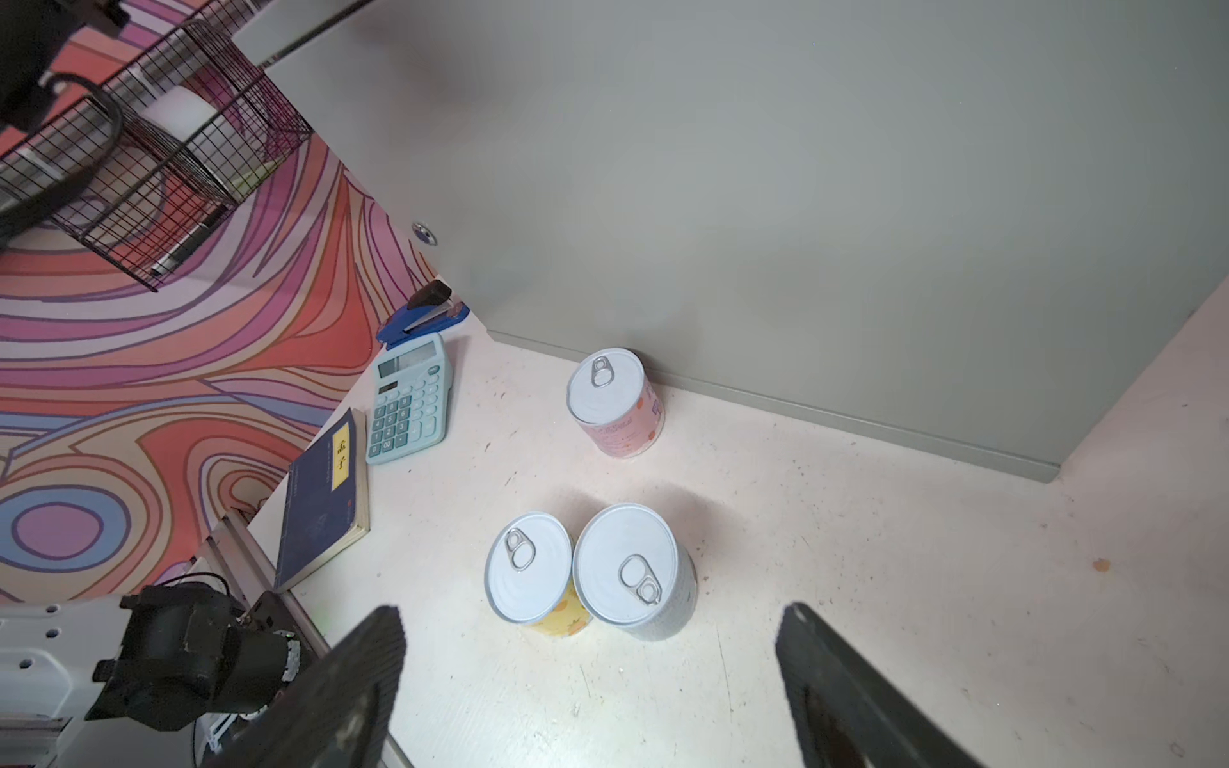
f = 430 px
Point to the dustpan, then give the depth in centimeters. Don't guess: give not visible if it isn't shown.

not visible

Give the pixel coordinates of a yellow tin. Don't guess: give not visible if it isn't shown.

<529, 565>

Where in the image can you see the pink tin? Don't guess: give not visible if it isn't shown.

<612, 399>

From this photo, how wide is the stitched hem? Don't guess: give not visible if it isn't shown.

not visible

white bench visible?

Yes

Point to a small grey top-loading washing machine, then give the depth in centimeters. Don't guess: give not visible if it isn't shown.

not visible

